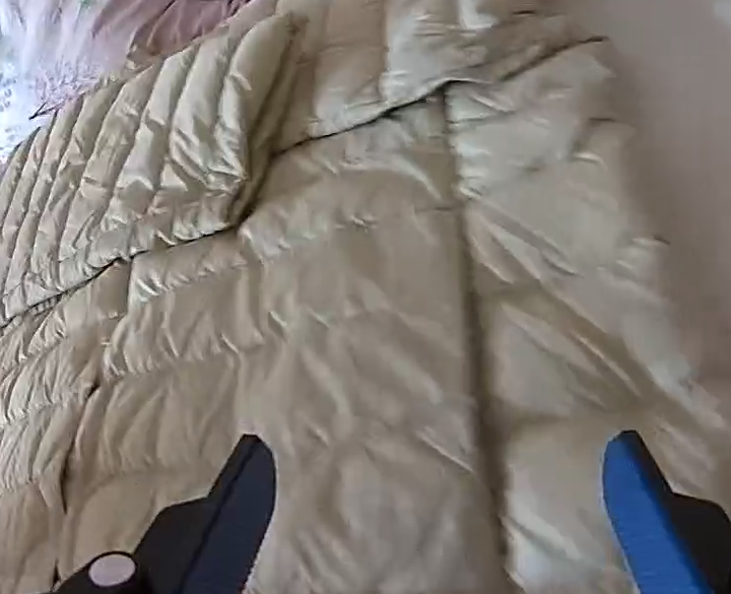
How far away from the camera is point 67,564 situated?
0.23 metres

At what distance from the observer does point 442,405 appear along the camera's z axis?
0.17 m

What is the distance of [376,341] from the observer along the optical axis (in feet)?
0.65

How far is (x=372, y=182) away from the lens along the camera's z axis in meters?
0.25

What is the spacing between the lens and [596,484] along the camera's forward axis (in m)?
0.14

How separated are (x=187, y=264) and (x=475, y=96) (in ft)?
0.49

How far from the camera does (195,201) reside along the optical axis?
0.30 meters

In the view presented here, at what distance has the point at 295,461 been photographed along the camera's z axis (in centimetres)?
19.0

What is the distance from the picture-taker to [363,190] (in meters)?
0.25

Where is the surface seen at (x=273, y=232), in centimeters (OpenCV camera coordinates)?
(-3.9, -2.8, 26.3)

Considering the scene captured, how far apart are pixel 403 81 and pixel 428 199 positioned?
67 mm

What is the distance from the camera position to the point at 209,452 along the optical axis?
0.703ft

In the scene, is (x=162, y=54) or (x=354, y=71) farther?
(x=162, y=54)

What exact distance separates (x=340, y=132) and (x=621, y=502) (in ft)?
0.76

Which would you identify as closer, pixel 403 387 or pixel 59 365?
pixel 403 387

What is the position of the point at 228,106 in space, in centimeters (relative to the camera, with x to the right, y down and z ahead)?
(-7.0, -9.5, 29.9)

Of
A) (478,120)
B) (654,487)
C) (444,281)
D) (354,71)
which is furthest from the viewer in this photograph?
(354,71)

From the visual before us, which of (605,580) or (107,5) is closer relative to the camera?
(605,580)

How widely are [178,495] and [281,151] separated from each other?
0.17 m

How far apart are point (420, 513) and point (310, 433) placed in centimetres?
4.9

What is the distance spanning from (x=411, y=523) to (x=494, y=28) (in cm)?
20.3

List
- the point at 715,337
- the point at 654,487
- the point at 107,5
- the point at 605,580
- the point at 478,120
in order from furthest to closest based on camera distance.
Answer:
the point at 107,5 > the point at 478,120 > the point at 715,337 > the point at 605,580 > the point at 654,487

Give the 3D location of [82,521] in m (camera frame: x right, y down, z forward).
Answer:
(-0.122, 0.094, 0.232)
